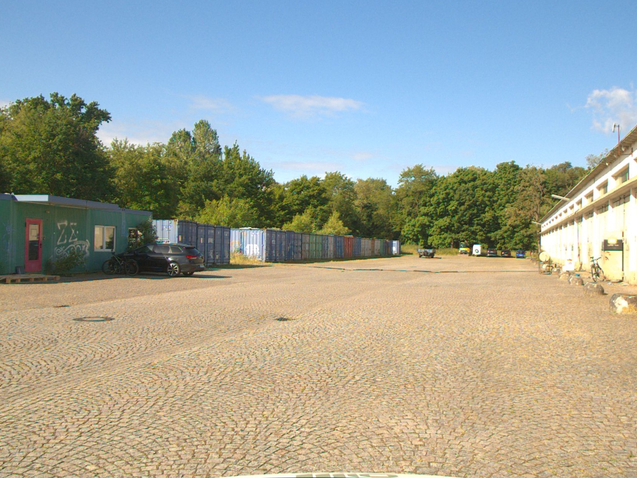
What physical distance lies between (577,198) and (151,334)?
42.6 m

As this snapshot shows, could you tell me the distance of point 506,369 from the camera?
26.1ft

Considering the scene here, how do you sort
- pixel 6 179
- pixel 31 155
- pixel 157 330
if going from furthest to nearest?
pixel 31 155
pixel 6 179
pixel 157 330

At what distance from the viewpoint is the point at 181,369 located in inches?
321

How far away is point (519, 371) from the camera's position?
7.75 metres

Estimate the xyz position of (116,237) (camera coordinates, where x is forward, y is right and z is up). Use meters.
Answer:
(31.51, -9.95, 0.08)

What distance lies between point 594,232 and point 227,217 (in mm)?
33551

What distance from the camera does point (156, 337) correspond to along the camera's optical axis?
36.1ft

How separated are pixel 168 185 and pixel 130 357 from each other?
67.4m

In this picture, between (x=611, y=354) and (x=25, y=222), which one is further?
(x=25, y=222)

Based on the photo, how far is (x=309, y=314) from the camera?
15.6 metres

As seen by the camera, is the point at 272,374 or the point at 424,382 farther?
the point at 272,374

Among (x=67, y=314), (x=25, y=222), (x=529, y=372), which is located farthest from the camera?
(x=25, y=222)

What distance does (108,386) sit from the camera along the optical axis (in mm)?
7296

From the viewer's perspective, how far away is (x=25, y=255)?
2495 cm

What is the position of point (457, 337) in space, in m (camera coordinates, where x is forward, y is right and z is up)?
(10.96, 2.36, -1.59)

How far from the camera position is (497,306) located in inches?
668

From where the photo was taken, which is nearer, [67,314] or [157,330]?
[157,330]

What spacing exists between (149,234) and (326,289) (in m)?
13.7

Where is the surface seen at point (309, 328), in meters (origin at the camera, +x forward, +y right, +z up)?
(12.55, -0.18, -1.66)

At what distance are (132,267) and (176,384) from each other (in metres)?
22.1

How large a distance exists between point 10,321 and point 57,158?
4816cm

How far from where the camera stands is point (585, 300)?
61.1 feet
